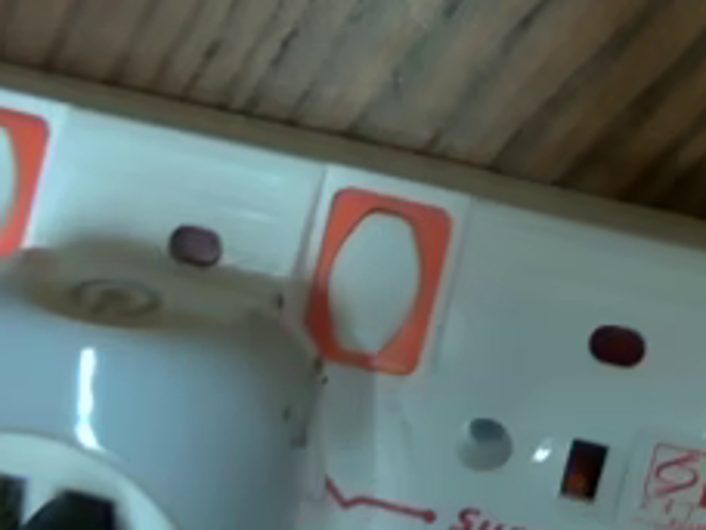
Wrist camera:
Which one's nearer, the point at column 370, row 419 or the point at column 233, row 519? Tell me briefly.
The point at column 233, row 519, it seems.
What distance is the point at column 490, row 410 from the camera at? Tell me briefly.
The camera is 12.5 centimeters from the point at column 490, row 410.
What depth would a depth sensor at the camera report for the point at column 679, row 326? Tell me briefly.
The camera is 11.9 centimeters from the point at column 679, row 326.
I'm checking: the point at column 385, row 506 further than 6 centimeters from the camera? Yes or no?
Yes.
What distance separates the point at column 147, row 38 from the camera? Tell me briefly.
Around 14.9 centimeters.
Can you tell how far the point at column 558, row 212 is from the camera? Tell me briefly.
12.5 centimeters from the camera.
